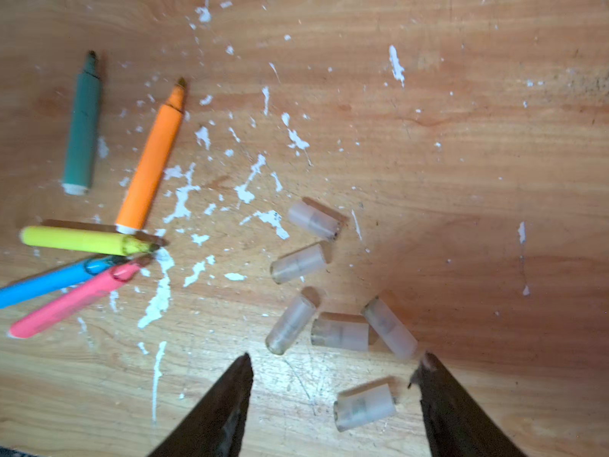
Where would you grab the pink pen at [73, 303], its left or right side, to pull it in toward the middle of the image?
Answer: Right
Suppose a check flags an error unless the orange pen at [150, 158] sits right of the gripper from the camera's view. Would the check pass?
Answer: No
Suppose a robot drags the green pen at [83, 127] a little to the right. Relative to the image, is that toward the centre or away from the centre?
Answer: Toward the centre
